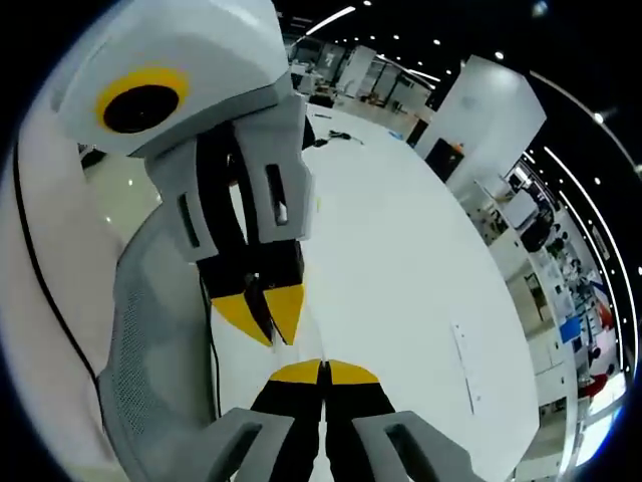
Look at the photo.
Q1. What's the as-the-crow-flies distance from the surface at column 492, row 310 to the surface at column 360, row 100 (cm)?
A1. 651.7 centimeters.

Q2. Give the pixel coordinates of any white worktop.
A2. column 401, row 261

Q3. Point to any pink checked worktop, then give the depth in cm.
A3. Not in frame.

